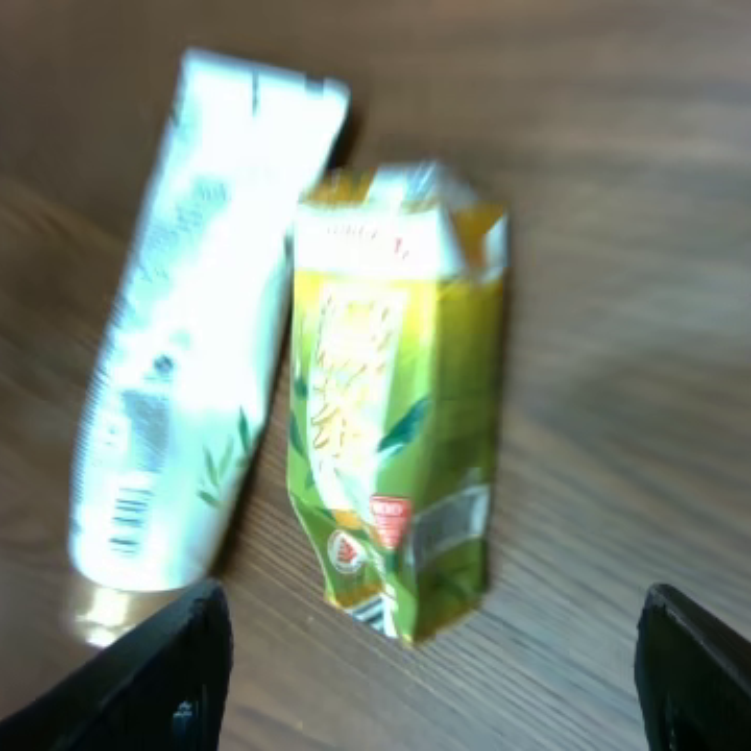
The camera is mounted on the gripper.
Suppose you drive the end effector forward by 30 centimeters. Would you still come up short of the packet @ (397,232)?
No
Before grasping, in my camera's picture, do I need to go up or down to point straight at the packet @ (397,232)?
up
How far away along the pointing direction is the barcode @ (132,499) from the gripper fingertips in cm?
12.6
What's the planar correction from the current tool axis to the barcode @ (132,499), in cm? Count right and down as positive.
-10.6, 6.9
